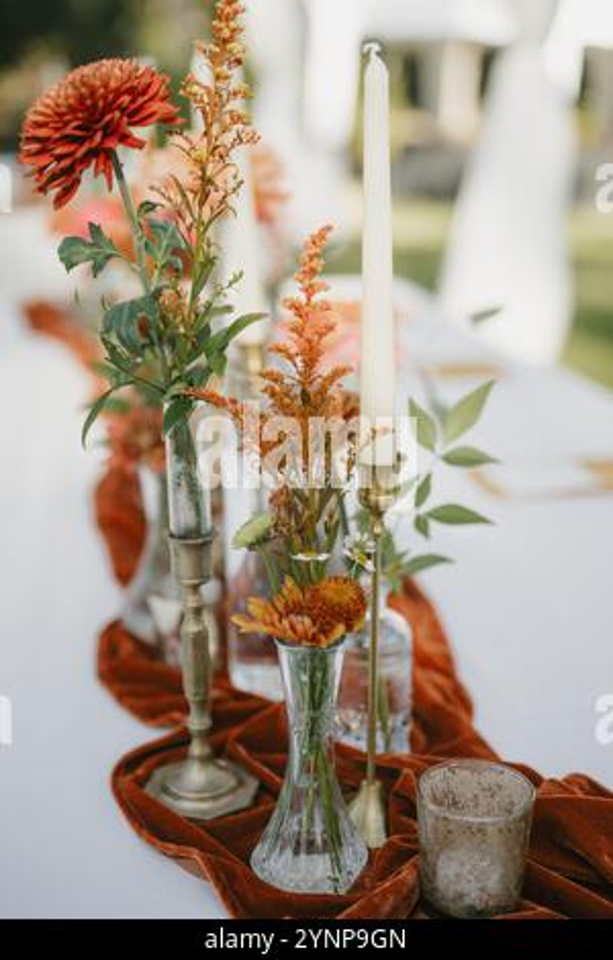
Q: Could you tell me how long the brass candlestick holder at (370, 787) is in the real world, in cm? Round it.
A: Measured along its longest side, the brass candlestick holder at (370, 787) is about 23cm.
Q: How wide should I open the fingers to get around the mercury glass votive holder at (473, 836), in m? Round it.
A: In reality, the mercury glass votive holder at (473, 836) is 0.06m wide.
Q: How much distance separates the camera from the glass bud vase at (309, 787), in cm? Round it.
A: From the viewpoint of this photo, the glass bud vase at (309, 787) is 106cm away.
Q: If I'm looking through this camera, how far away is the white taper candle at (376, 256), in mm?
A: Measured from the camera, the white taper candle at (376, 256) is 1011mm away.
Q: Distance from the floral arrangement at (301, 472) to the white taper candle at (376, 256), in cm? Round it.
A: The straight-line distance between the white taper candle at (376, 256) and the floral arrangement at (301, 472) is 13cm.
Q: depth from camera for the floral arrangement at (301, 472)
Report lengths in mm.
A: From the viewpoint of this photo, the floral arrangement at (301, 472) is 1018mm away.
